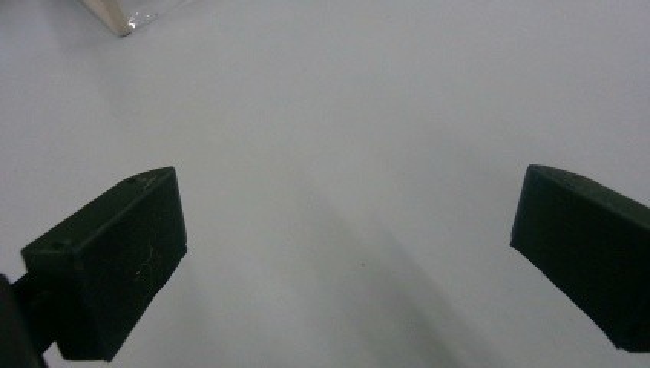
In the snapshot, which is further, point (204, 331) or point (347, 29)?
point (347, 29)

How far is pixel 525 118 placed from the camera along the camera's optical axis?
18.3cm

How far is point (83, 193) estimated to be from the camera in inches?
7.16

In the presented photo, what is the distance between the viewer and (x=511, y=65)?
20.8cm

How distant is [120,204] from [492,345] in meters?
0.134

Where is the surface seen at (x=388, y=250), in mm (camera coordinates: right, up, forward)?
(29, -30, 150)

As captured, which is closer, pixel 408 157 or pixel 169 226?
pixel 169 226

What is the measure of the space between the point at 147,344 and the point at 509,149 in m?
0.193

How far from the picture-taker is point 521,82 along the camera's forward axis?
0.652 ft

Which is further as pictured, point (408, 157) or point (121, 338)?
point (408, 157)

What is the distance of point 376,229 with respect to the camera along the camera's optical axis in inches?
6.14

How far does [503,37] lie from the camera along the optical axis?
223 millimetres

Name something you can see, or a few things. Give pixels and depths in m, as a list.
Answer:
- bag (123,20): 0.253 m

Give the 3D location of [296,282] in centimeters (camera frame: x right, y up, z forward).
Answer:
(-1.2, -4.3, 14.6)

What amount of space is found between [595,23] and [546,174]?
218mm

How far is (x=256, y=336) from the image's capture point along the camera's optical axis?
0.136 meters

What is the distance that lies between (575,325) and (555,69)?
152mm

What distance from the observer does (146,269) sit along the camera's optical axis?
0.073 metres
